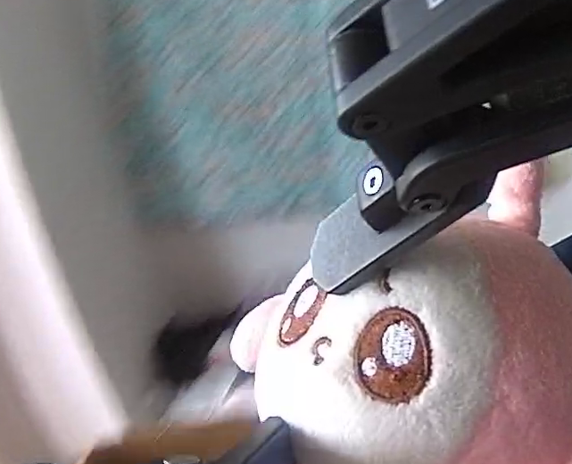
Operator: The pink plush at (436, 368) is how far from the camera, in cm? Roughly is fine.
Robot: 12 centimetres
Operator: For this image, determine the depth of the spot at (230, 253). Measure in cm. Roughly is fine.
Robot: 212 centimetres
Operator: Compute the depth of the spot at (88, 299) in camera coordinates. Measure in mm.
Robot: 1707 millimetres
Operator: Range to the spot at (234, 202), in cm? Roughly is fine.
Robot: 206 centimetres
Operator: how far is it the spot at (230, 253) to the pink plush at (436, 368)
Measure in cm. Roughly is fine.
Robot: 201 centimetres
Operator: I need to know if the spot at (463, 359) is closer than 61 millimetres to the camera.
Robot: no
